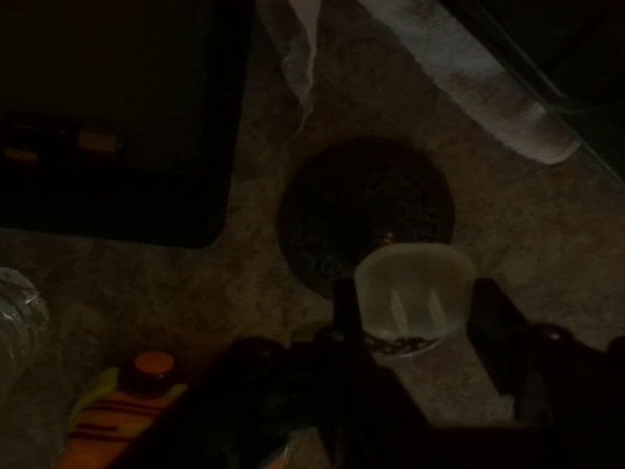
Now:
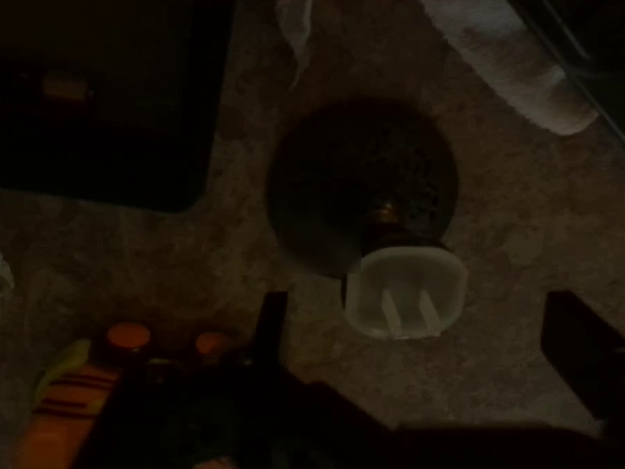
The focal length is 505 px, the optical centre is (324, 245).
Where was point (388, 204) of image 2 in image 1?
[389, 234]
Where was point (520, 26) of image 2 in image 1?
[501, 70]
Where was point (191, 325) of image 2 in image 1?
[211, 351]
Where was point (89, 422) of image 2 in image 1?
[120, 444]
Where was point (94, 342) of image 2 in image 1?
[122, 369]
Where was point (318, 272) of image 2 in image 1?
[327, 297]
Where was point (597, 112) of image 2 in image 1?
[578, 142]
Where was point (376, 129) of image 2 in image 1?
[376, 165]
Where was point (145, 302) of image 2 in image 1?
[168, 331]
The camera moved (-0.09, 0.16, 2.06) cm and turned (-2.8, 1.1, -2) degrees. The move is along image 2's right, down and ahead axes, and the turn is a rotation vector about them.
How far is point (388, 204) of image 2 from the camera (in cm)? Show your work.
Match in image 1: (389, 234)
Lens distortion: small
Without the rotation = (389, 234) rotated by (2.8, -1.1, 2) degrees = (380, 211)
Parallax in x = 380 - 388 = -8 px, too small to triangulate
Depth by eye ~ 22.0 cm
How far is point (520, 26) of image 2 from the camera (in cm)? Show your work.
Match in image 1: (501, 70)
Lens distortion: small
Without the rotation = (501, 70) rotated by (2.8, -1.1, 2) degrees = (500, 49)
Parallax in y = 49 - 26 = 23 px
Pixels from centre = 49 - 245 = -196 px
Depth = (focal length * move down - pixels from centre * move ahead) / parallax = (505 * 0.16 - (-196) * 2.06) / 23 = (80.8 - (-403.76)) / 23 = 484.56 / 23 = 21.1 cm
